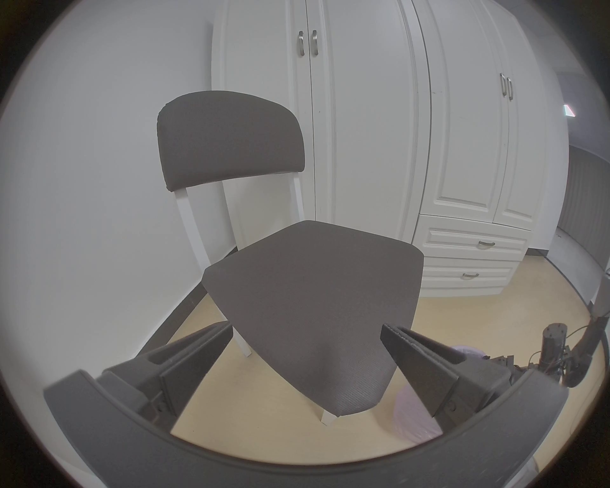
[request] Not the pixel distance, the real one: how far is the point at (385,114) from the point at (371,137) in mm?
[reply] 93 millimeters
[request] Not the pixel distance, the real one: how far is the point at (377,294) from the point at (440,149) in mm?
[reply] 566 millimeters
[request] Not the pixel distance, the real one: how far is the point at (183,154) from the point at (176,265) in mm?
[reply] 608 millimeters
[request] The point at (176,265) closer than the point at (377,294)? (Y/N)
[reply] N
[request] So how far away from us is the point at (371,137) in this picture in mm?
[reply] 457 millimeters
